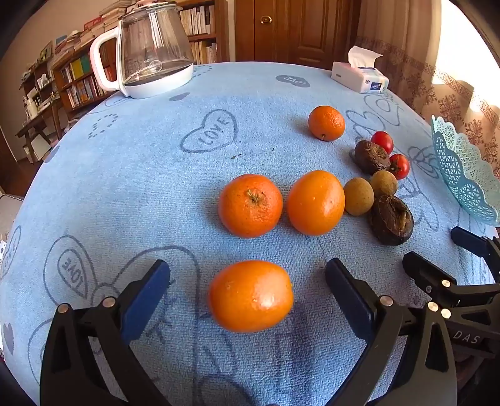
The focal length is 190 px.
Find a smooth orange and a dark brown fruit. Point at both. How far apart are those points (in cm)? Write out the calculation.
Smooth orange: at (250, 202), depth ≈ 10.4 cm
Dark brown fruit: at (391, 219), depth ≈ 10.9 cm
Offset in the image plane ≈ 10.1 cm
Depth offset = 10.9 − 10.4 = 0.5 cm
Distance = √(offset in the image plane² + depth offset²) = √(10.1² + 0.5²) = 10.1 cm
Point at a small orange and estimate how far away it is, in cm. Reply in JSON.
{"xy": [250, 295], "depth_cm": 7.3}
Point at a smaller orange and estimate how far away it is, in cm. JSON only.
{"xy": [327, 124], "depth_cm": 16.7}
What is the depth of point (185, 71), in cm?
28.3
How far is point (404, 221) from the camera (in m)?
0.104
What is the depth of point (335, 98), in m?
0.261
